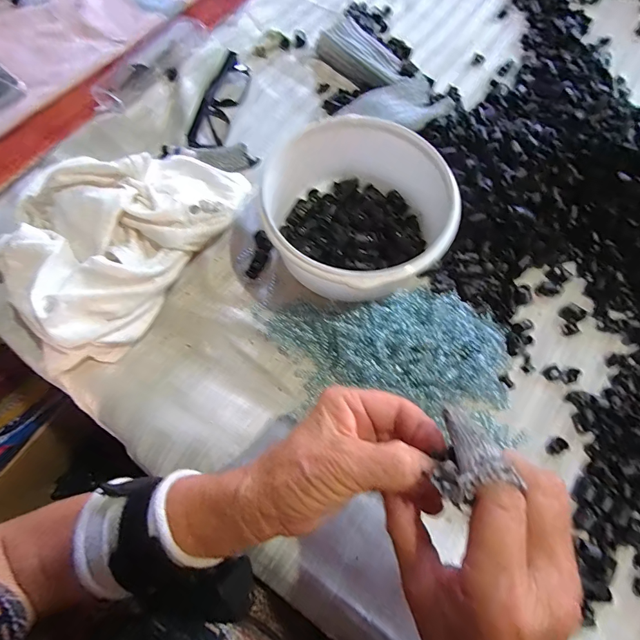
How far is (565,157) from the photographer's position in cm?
36.8

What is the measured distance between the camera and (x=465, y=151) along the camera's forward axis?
37.7cm

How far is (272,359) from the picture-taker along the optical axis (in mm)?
338

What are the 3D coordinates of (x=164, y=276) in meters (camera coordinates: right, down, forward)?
(-0.135, -0.038, 0.325)

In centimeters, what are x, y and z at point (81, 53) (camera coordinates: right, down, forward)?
(-32.2, -36.1, 50.6)

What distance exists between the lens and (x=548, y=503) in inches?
6.47

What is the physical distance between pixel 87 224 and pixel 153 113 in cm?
17.7

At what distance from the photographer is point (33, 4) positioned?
1.804 feet

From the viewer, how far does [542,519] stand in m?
0.161

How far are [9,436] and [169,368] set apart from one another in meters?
0.557

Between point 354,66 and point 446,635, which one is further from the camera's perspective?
point 354,66

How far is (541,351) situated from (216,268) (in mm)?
315

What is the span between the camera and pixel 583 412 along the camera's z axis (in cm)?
31.8

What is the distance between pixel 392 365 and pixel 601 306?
21.7 centimetres

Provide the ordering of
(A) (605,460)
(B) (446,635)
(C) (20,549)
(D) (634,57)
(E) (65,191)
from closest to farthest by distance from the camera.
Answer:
1. (B) (446,635)
2. (C) (20,549)
3. (A) (605,460)
4. (E) (65,191)
5. (D) (634,57)

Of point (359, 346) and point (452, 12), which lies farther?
point (452, 12)

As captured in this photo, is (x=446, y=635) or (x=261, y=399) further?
(x=261, y=399)

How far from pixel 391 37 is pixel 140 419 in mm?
538

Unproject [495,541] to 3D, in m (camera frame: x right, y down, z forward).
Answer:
(0.072, 0.091, 0.154)

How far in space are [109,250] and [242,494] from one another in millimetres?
240

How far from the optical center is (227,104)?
444 millimetres

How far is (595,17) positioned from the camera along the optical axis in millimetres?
501

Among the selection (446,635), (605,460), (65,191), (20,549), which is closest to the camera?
(446,635)
